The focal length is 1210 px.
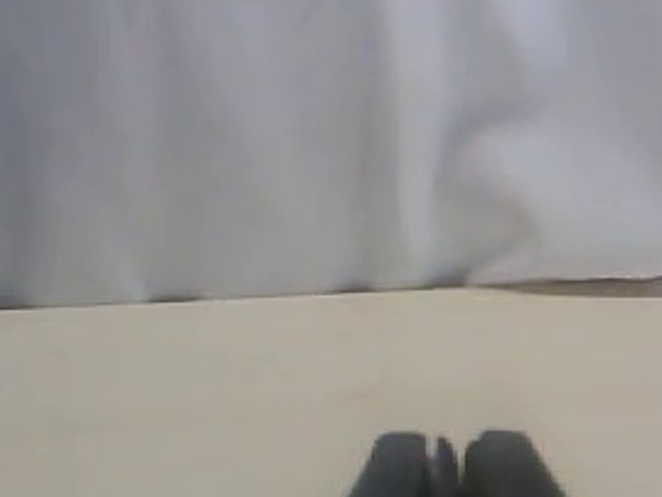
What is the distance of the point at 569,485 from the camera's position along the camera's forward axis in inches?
19.81

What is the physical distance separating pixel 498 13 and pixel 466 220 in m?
0.118

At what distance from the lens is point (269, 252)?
68.7 cm

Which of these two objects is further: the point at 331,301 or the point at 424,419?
the point at 331,301

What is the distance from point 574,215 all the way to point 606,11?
0.112 meters

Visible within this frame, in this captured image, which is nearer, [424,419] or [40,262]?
[424,419]

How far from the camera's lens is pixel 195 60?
0.643 m

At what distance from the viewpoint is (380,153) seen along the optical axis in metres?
0.658

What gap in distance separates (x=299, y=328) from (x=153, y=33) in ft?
0.562

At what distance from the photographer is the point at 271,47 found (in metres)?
0.637

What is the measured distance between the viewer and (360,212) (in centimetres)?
67.6

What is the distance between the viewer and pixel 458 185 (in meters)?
0.663

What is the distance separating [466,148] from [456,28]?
0.220 ft

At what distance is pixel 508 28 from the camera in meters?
0.621

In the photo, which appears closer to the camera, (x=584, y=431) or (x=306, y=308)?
(x=584, y=431)

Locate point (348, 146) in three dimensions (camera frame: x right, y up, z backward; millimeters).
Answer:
(9, 55, -659)

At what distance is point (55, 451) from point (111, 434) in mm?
25

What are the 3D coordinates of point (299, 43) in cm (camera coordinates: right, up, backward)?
(-1.6, 10.7, -63.5)

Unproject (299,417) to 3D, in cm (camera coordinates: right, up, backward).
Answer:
(-1.5, -7.9, -57.1)

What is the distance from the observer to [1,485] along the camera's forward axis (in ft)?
1.768

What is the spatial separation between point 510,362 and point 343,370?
3.33 inches
